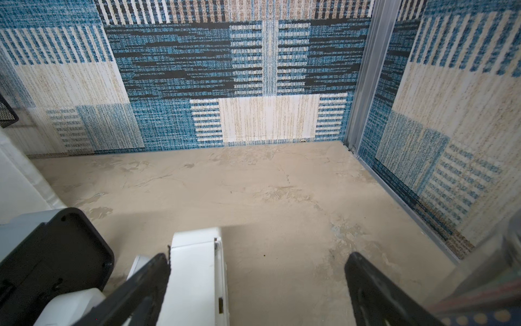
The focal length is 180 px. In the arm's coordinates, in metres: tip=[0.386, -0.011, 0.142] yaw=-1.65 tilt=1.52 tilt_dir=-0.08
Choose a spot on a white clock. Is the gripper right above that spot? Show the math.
White clock: pixel (194, 268)
Going straight down, the gripper lands: below the picture
Offset right in the picture ≈ -0.055 m
Offset up in the picture ≈ 0.035 m
Picture right, in the arm's axes = (cos(yaw), sin(yaw)) = (cos(-1.65), sin(-1.65)) = (-0.079, -0.997)
Picture up, in the arm's axes = (-sin(yaw), cos(yaw)) = (0.997, -0.079)
Move = offset right × picture right + offset up × picture up = -0.055 × (-0.079, -0.997) + 0.035 × (0.997, -0.079) = (0.039, 0.052) m
Goal = tip + move = (0.386, -0.011) + (0.039, 0.052) = (0.425, 0.041) m
Distance to move = √(0.039² + 0.052²) = 0.065 m
Lined up (within 0.02 m)? 0.065 ≥ 0.02, so no
